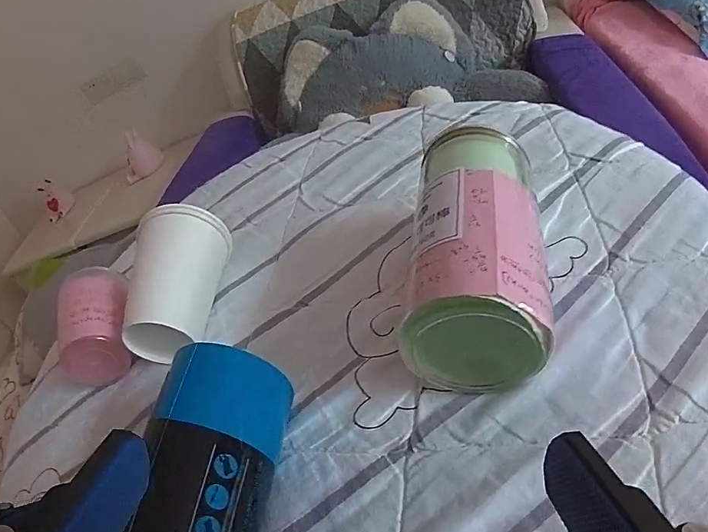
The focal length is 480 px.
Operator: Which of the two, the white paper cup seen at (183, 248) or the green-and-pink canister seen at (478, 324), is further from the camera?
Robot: The white paper cup, I'd say.
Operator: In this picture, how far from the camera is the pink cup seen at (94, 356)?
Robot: 294 mm, roughly.
